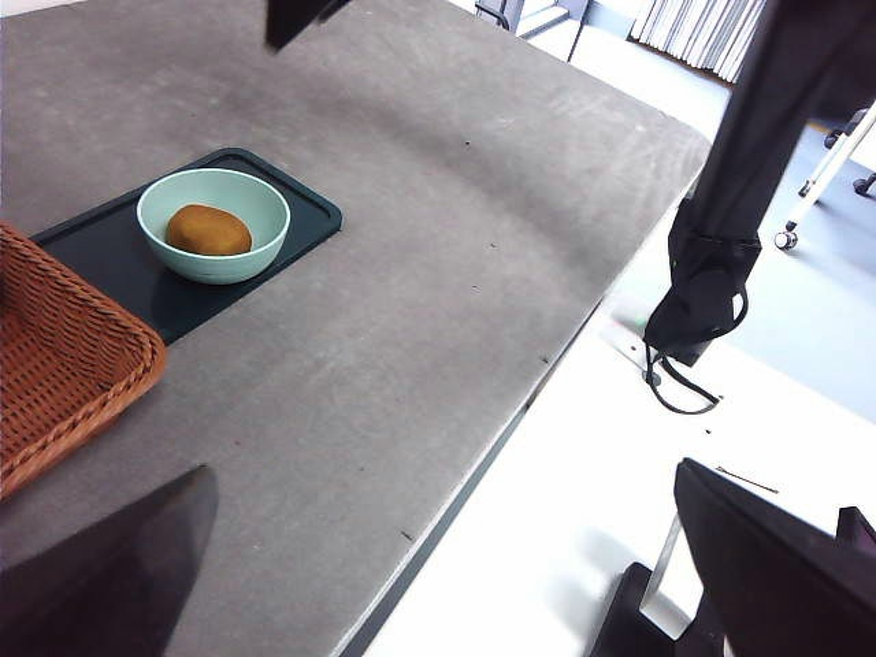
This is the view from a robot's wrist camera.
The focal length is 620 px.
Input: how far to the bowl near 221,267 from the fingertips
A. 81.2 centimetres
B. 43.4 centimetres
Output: B
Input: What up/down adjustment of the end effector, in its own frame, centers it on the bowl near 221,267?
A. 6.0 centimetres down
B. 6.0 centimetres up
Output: A
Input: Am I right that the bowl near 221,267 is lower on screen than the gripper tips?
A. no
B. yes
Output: A
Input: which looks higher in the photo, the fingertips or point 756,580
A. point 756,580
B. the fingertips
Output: B
